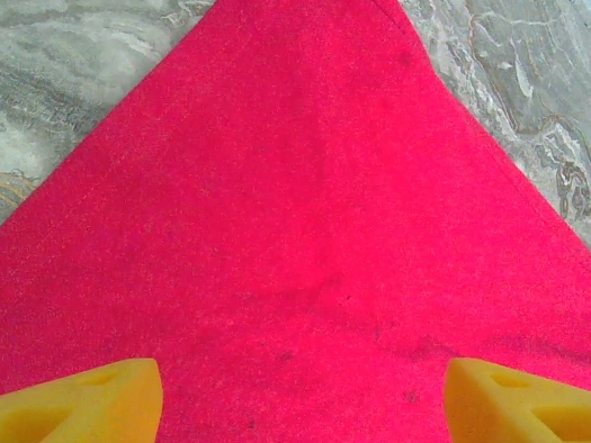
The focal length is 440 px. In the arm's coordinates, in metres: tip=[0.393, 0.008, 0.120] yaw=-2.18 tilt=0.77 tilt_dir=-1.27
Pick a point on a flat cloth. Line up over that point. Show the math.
Flat cloth: at (302, 207)
Where the gripper would land: (177, 332)
Error right in the picture ≈ 0.057 m
Error up in the picture ≈ 0.056 m
Picture right, in the arm's axes = (cos(yaw), sin(yaw)) = (cos(-2.18), sin(-2.18)) = (-0.572, -0.820)
Picture up, in the arm's axes = (-sin(yaw), cos(yaw)) = (0.820, -0.572)
Move = error right × picture right + error up × picture up = 0.057 × (-0.572, -0.820) + 0.056 × (0.820, -0.572) = (0.013, -0.079) m
New position = tip + move = (0.393, 0.008) + (0.013, -0.079) = (0.406, -0.071) m
Length of the move = √(0.013² + (-0.079)²) = 0.080 m
Lined up before the move (within 0.02 m)? 0.080 ≥ 0.02, so no
